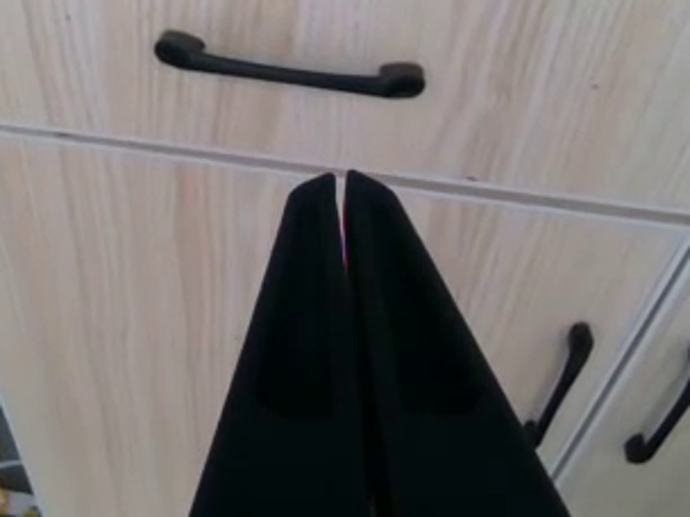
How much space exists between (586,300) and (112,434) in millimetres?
376

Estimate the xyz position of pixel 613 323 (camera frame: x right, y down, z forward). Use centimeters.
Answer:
(15.1, 3.6, 43.5)

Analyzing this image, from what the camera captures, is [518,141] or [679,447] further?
[679,447]

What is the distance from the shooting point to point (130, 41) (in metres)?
0.332

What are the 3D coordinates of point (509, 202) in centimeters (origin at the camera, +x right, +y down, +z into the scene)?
(8.2, -2.8, 38.0)

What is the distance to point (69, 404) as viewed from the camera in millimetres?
563

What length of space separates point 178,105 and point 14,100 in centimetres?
8.5

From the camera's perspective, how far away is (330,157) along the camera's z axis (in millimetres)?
369

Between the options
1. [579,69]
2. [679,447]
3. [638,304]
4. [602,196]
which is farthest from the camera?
[679,447]

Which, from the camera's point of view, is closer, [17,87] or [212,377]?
[17,87]

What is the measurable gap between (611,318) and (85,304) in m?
0.319

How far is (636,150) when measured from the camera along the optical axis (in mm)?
351

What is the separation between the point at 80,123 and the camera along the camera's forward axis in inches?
14.49

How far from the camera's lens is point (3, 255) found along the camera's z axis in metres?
0.447

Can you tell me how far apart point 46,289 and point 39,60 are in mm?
174

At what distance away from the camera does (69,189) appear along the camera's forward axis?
1.318 ft

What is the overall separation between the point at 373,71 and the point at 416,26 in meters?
0.029

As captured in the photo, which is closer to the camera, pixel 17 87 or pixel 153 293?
pixel 17 87

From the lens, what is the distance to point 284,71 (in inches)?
12.72

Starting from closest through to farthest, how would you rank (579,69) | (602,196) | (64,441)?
(579,69), (602,196), (64,441)

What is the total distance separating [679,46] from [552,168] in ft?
0.251

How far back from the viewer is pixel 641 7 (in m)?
0.302

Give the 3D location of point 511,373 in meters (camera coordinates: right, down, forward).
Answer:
(0.103, 0.071, 0.477)
